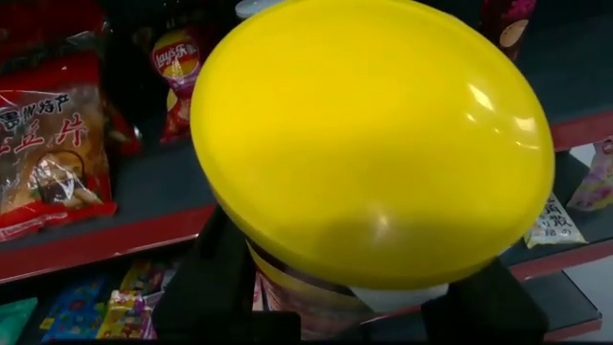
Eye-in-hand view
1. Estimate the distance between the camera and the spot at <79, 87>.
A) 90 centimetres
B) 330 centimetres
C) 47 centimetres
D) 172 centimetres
C)
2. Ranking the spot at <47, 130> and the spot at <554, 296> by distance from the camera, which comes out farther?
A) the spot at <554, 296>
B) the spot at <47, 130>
A)
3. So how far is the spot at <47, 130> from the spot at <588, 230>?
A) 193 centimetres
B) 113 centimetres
B)
